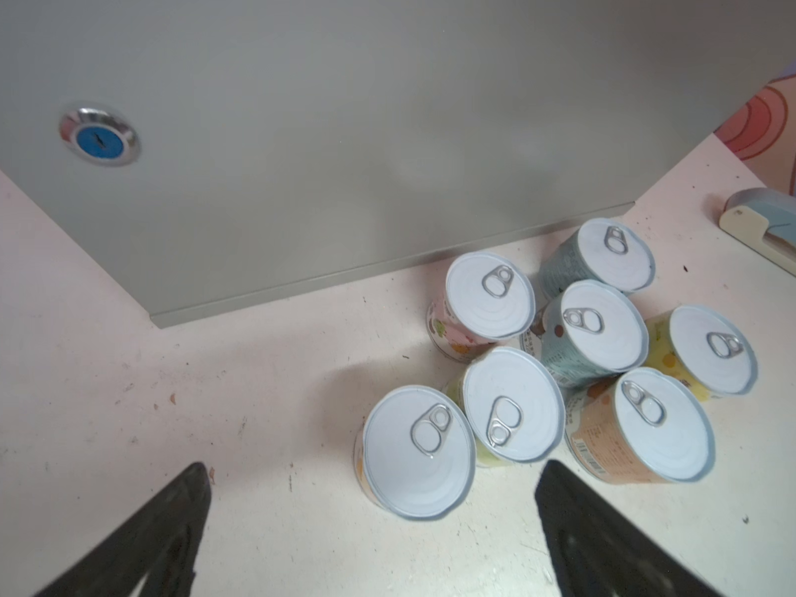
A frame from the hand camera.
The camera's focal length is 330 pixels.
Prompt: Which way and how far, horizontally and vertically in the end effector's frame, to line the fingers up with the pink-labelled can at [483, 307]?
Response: right by 9.1 cm; down by 4.1 cm

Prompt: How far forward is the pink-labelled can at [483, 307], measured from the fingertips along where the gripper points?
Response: 17.0 cm

